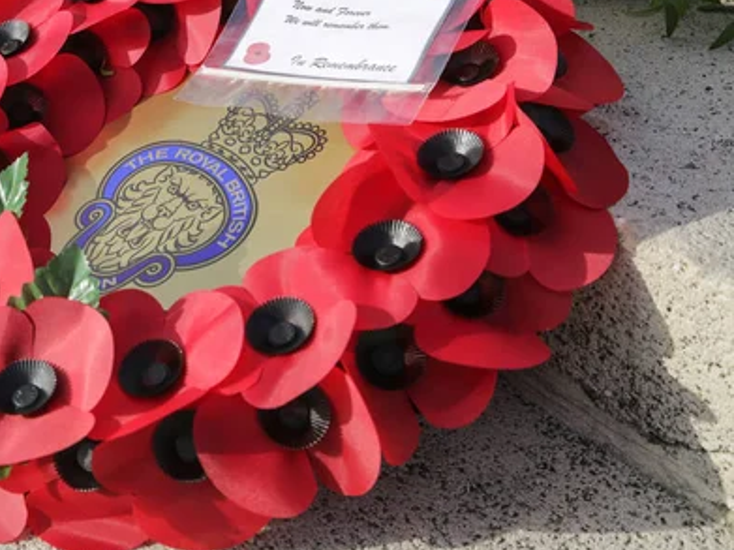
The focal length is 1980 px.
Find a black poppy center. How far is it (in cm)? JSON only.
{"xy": [299, 421], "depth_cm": 90.9}
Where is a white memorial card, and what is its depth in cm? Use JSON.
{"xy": [350, 17], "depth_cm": 107.6}
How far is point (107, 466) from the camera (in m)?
0.903
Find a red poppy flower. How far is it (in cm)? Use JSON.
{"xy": [290, 447], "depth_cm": 90.9}
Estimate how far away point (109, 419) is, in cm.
89.2
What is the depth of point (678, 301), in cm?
96.0
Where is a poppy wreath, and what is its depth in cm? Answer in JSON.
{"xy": [203, 363], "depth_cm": 89.6}
